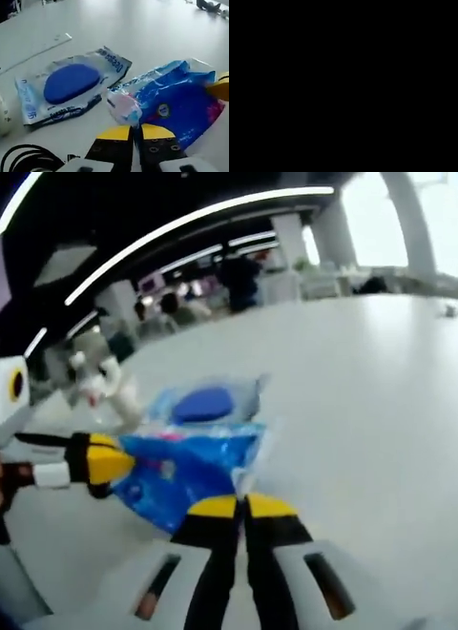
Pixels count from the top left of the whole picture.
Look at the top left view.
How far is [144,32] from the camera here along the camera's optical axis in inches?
16.12

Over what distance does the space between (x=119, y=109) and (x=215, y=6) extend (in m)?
0.924

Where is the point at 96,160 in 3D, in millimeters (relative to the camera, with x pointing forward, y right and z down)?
(71, -11, 42)

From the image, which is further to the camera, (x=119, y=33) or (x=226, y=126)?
(x=119, y=33)

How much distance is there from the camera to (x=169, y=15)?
1.751 ft

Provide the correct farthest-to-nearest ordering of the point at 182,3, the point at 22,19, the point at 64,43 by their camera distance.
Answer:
the point at 182,3, the point at 22,19, the point at 64,43

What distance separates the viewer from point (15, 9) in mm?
1854

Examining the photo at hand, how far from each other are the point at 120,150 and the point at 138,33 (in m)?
0.382

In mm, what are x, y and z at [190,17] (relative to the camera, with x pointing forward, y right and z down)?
(532, 350, -310)

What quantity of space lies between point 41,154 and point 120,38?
0.340m

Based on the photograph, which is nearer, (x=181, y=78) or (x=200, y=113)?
(x=200, y=113)

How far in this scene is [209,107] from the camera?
0.144m

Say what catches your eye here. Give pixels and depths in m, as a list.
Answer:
- tabletop (158, 27): 0.441 m
- blue crinkly bag (171, 100): 0.145 m

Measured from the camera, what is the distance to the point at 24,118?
186 millimetres

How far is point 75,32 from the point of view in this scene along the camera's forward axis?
16.44 inches

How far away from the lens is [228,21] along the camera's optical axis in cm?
55.6

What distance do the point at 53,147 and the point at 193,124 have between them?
18.7 centimetres

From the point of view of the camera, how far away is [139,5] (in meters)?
0.629
